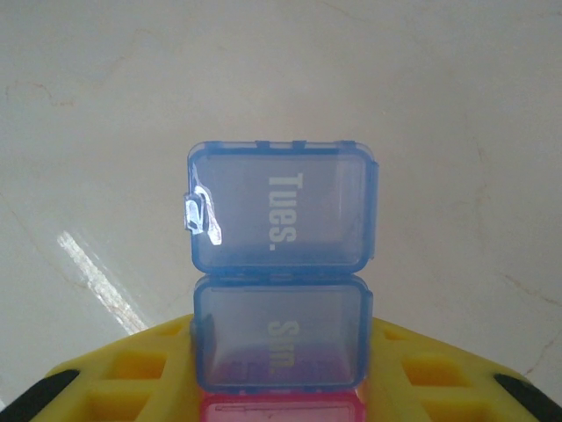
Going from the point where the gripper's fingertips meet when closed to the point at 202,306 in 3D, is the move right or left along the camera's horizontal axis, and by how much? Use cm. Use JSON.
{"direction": "left", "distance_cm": 1.8}

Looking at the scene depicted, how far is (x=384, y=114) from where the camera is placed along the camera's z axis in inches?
7.00

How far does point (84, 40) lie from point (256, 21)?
93 mm

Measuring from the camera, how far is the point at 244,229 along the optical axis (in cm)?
7.5

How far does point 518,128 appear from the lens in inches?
6.96

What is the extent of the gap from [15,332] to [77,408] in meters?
0.14

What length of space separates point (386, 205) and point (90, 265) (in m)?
0.15

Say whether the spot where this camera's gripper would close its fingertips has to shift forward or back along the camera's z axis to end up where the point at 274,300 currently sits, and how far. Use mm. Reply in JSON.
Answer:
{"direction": "back", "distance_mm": 19}

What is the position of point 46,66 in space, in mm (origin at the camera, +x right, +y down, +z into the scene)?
(-124, -77, 182)

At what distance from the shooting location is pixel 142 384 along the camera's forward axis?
0.06 metres

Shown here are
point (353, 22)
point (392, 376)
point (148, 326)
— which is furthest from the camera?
point (353, 22)

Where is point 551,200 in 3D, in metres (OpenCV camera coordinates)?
(0.136, -0.005, 0.172)

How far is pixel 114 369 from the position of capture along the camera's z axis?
6.8 cm

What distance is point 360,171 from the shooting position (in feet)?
0.24

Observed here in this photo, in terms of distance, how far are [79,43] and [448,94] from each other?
0.20 meters

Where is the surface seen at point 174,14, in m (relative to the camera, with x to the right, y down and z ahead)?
(-0.057, -0.107, 0.186)

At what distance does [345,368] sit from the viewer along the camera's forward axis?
7.6 cm

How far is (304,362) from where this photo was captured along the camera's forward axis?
75mm

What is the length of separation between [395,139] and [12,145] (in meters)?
0.20

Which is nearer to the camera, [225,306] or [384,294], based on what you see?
[225,306]

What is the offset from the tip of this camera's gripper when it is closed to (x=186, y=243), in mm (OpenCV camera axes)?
(-47, -18, 75)

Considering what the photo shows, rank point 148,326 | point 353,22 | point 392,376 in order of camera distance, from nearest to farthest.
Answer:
point 392,376 < point 148,326 < point 353,22

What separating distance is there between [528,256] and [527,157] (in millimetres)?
50

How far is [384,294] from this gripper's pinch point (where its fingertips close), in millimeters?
87

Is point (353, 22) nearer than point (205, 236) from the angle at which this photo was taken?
No

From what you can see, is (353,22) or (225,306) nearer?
(225,306)

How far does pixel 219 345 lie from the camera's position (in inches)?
2.97
